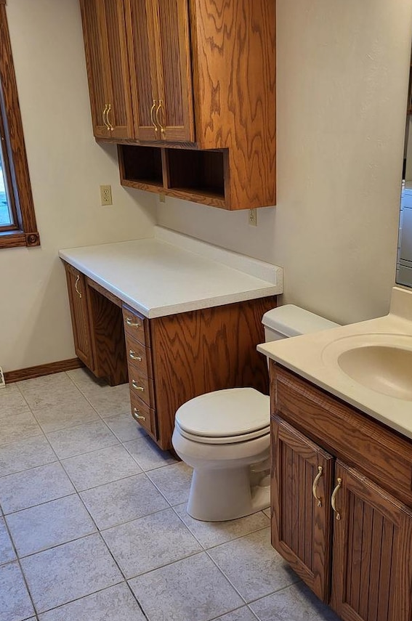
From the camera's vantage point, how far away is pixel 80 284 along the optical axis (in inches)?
128

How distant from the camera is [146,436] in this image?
9.36 ft

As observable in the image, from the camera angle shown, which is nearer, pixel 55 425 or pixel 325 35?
pixel 325 35

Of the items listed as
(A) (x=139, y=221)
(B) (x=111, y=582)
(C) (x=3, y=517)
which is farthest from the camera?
(A) (x=139, y=221)

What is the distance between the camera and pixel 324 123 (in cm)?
216

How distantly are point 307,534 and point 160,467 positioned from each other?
1.02m

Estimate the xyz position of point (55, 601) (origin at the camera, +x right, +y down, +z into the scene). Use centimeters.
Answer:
(-48, 93, 190)

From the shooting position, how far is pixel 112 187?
139 inches

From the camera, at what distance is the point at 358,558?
150 cm

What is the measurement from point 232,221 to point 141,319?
2.46 ft

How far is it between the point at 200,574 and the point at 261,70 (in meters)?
1.90

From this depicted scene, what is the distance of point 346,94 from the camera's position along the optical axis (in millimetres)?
2022

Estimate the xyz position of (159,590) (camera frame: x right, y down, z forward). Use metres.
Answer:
(-0.15, 0.91, 1.92)

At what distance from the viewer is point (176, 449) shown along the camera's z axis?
2.22 m

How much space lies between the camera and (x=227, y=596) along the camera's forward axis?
6.17 ft

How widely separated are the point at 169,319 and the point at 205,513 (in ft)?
2.52

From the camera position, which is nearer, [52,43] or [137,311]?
[137,311]

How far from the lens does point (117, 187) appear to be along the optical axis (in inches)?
140

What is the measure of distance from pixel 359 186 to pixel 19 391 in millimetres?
2298

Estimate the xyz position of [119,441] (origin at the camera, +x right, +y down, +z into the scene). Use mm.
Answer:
(-413, 627, 2814)

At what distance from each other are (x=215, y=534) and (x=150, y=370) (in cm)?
70

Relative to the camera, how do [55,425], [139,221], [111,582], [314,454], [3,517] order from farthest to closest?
[139,221], [55,425], [3,517], [111,582], [314,454]

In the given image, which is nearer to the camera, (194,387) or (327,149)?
(327,149)
